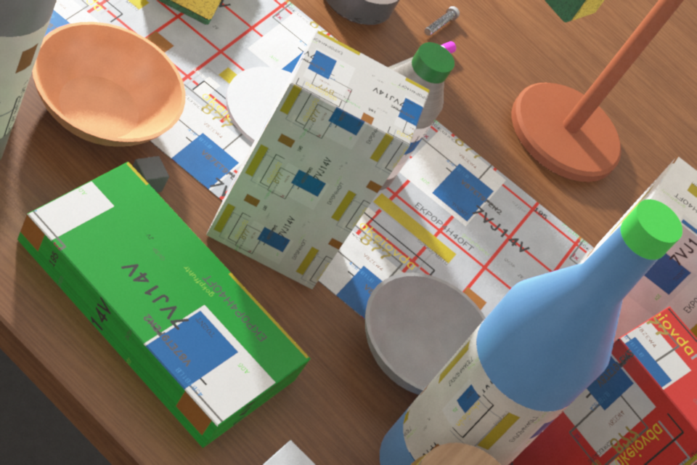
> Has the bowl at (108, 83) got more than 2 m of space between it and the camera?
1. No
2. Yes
1. No
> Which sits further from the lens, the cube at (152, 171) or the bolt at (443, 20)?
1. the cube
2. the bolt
2. the bolt
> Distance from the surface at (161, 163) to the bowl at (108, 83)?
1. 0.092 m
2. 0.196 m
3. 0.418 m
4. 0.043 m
1. 0.092 m
